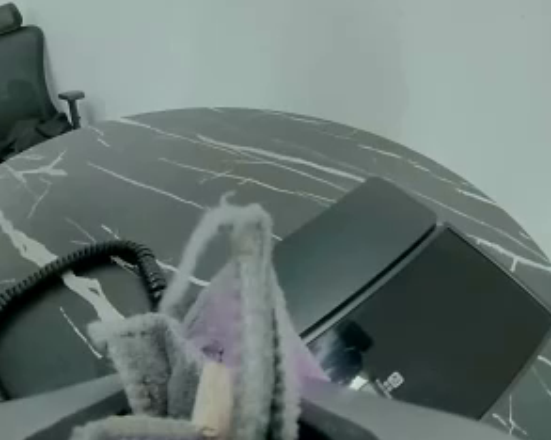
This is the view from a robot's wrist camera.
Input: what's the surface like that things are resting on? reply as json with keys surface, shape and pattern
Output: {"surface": "table", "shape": "round", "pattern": "dark marble with white veins"}
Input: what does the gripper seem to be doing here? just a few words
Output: handling a fuzzy cloth item
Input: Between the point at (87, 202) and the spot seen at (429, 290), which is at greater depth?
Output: The point at (87, 202).
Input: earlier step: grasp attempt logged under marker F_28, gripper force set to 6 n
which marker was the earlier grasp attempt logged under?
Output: the earlier grasp attempt was logged under marker F_28.
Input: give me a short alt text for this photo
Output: fuzzy grey and purple fabric above a round table
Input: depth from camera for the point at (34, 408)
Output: 48 mm.
